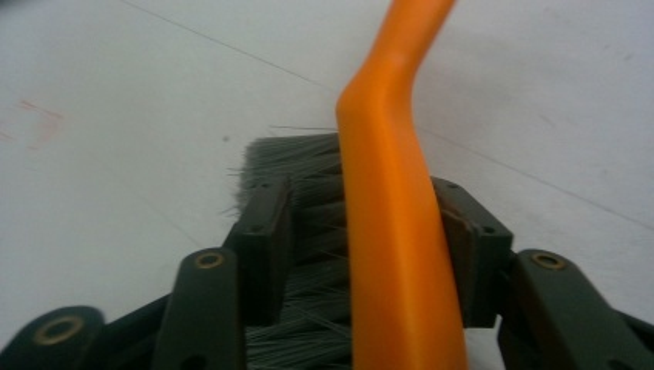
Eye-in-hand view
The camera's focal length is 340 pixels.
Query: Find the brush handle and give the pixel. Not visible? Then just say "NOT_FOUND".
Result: [394, 215]
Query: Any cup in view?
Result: no
